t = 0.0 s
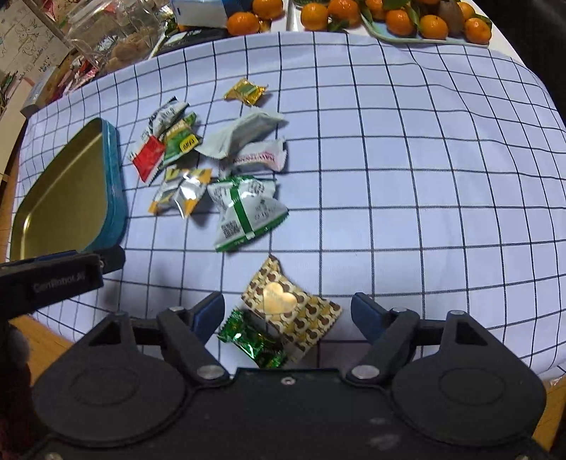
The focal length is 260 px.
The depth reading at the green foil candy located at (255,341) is 6.9 inches.
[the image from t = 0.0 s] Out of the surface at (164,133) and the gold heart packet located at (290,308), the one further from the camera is the surface at (164,133).
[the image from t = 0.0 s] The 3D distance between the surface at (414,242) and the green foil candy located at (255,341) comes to 5.7 inches.
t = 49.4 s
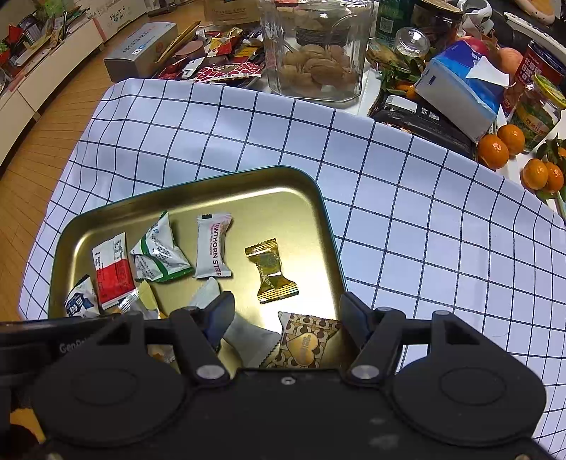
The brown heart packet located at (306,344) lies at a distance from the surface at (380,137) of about 7.9 inches.
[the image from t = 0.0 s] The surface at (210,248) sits 8.9 inches from the camera.
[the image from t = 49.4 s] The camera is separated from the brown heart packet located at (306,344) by 7.5 inches.
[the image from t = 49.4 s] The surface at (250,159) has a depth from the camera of 10.3 inches.
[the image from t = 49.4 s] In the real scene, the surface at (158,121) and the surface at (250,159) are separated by 4.9 inches, point to point.
